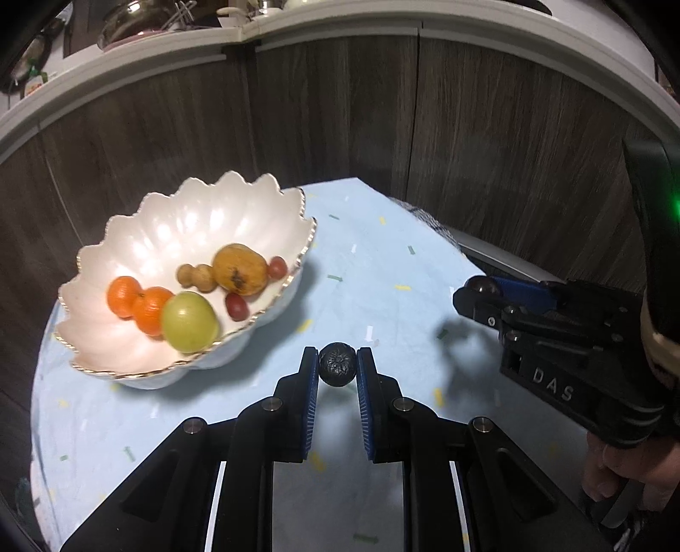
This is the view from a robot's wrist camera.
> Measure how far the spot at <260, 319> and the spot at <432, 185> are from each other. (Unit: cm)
roughly 34.7 centimeters
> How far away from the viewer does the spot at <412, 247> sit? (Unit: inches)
roughly 11.2 inches
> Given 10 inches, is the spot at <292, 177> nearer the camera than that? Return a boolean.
false
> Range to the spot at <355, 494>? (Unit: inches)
roughly 4.9 inches
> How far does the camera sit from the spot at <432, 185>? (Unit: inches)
roughly 14.8 inches
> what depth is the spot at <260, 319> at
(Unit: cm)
roughly 16.5 centimeters
